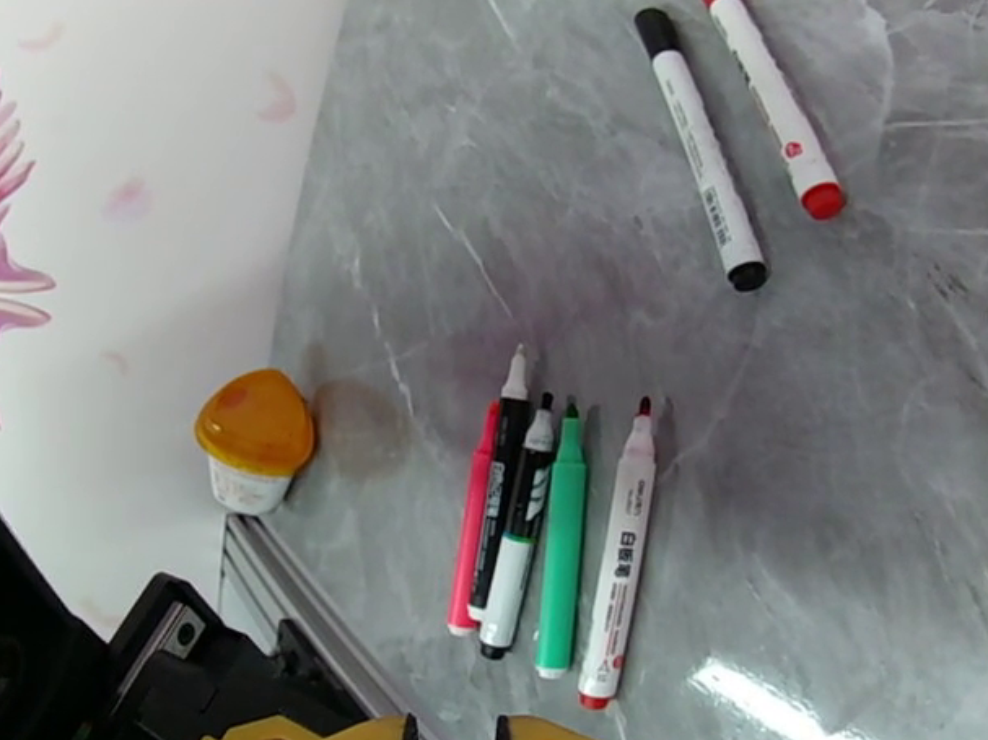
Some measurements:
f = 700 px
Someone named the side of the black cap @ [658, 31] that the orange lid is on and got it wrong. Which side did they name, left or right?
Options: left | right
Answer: right
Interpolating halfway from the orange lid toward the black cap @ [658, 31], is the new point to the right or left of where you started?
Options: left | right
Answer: right
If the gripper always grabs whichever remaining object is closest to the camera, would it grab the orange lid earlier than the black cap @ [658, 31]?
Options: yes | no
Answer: no
